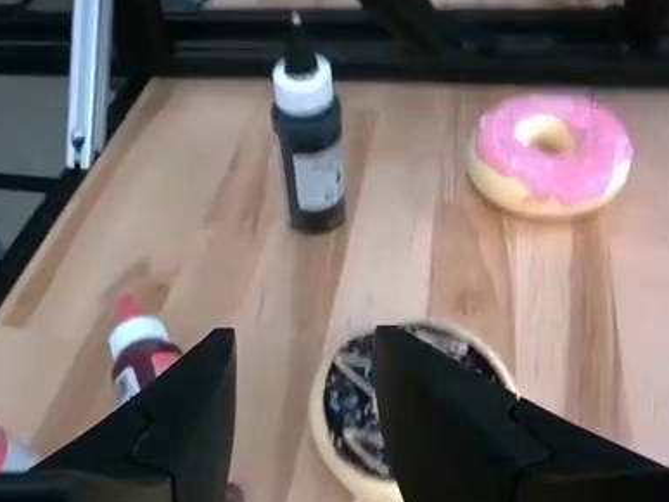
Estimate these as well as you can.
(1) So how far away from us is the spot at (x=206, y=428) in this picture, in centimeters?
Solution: About 7.0cm from the camera.
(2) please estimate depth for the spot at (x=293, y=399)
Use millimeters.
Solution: About 256mm from the camera.
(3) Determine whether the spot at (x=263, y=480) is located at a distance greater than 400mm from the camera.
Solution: No
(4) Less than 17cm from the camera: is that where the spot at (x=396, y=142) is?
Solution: No
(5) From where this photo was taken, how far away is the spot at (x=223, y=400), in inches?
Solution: 3.3in or so.
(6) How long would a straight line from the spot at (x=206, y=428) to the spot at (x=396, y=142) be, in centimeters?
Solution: That's roughly 31.5cm.
